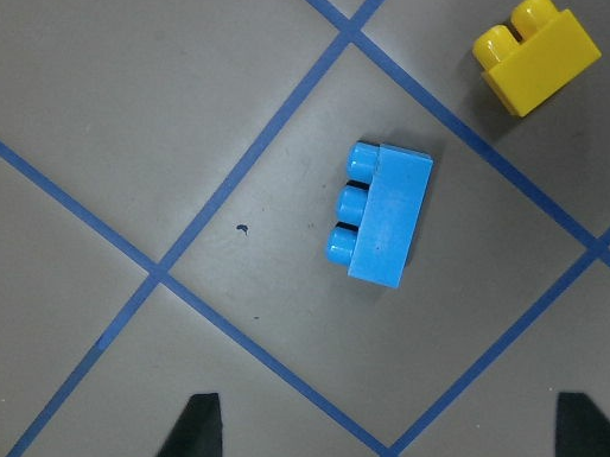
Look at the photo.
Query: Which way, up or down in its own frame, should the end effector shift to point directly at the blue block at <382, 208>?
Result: Up.
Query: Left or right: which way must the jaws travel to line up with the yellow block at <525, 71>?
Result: Right.
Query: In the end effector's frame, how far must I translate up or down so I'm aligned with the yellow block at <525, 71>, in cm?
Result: 12.0 cm up.
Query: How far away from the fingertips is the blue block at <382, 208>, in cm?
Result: 22.9 cm.
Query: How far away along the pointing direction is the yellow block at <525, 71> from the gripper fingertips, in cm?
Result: 21.2 cm.
